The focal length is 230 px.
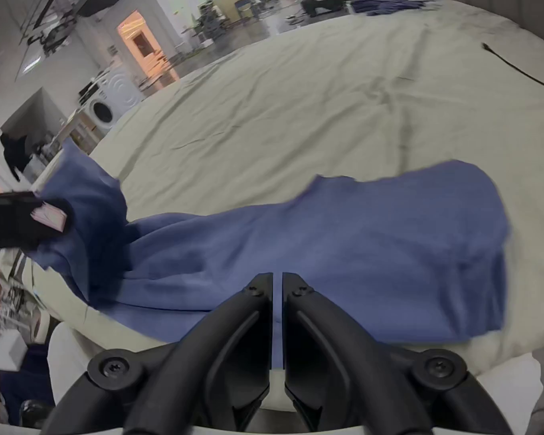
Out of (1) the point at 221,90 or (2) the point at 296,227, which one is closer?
(2) the point at 296,227

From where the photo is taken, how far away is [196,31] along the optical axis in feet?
15.87

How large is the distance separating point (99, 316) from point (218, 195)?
0.877 feet

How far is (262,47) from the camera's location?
0.72m

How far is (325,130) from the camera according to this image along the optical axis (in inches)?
11.17

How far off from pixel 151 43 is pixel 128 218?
311.08 inches

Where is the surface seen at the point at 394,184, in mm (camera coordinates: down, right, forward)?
(-27, 114, 191)

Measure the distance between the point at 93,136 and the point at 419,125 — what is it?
3.94 meters

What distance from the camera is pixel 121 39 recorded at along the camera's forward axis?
4.63 meters

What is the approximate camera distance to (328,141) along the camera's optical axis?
0.27 m

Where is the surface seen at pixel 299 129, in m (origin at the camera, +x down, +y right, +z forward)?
(-0.125, 0.039, 0.306)

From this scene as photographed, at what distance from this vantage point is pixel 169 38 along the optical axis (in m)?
4.98

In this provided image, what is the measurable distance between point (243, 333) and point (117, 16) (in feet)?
28.86

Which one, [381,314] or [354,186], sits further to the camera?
[354,186]

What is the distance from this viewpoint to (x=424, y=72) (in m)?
0.27

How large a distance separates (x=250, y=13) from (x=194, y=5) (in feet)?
6.07

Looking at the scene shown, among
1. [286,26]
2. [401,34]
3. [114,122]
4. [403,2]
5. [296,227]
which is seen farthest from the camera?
[286,26]

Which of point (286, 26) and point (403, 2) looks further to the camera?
point (286, 26)

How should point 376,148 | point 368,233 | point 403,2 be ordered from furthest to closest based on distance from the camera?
point 403,2, point 376,148, point 368,233

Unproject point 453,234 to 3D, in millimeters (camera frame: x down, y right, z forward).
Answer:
(19, 141, 141)

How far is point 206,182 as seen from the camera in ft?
1.05

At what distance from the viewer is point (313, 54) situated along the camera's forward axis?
472 mm

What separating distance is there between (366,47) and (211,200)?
48.6 cm
